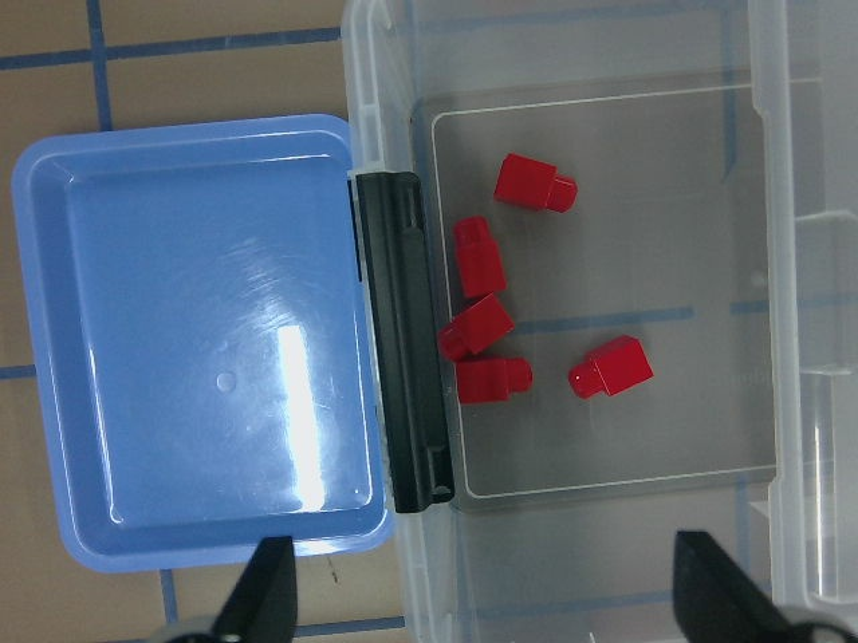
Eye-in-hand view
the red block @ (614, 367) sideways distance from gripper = Right 121 millimetres
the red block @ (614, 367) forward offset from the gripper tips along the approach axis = 306 millimetres
